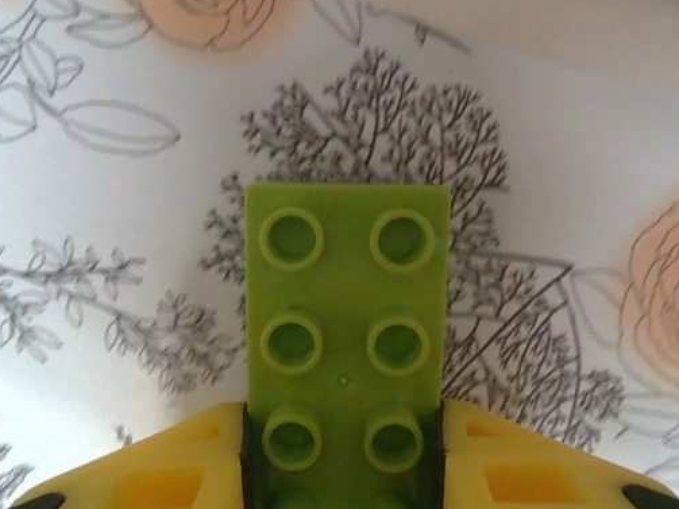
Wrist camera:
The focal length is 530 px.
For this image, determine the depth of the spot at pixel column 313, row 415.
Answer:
It's about 0.084 meters away.
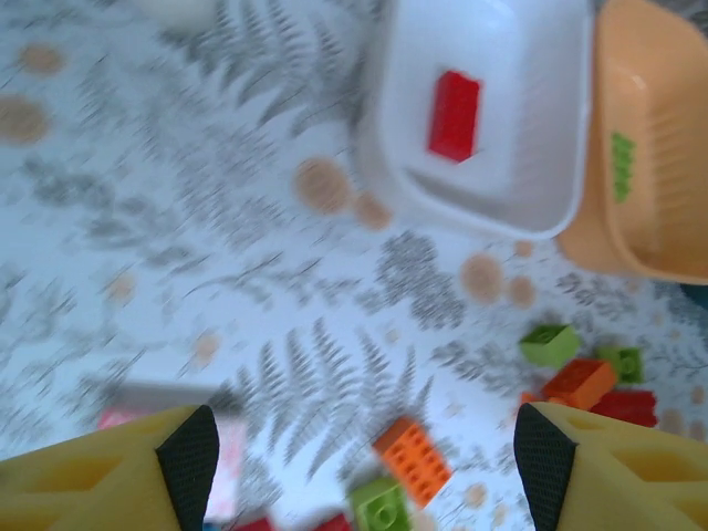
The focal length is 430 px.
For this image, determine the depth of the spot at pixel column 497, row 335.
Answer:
It's about 0.343 meters away.
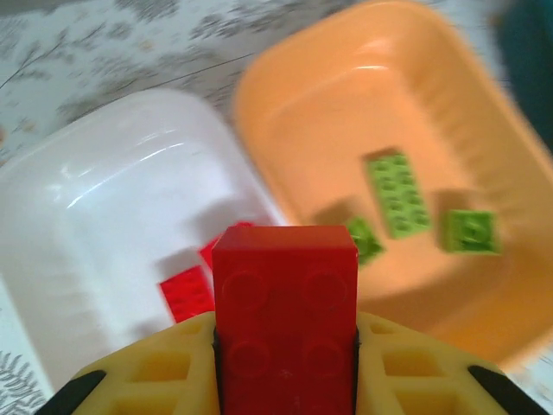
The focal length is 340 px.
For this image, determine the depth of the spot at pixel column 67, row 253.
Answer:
It's about 0.246 meters away.
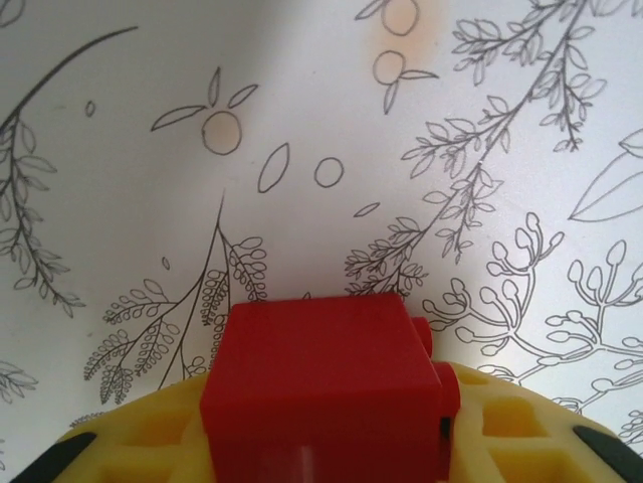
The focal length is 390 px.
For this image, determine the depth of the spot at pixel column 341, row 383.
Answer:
It's about 0.066 meters away.
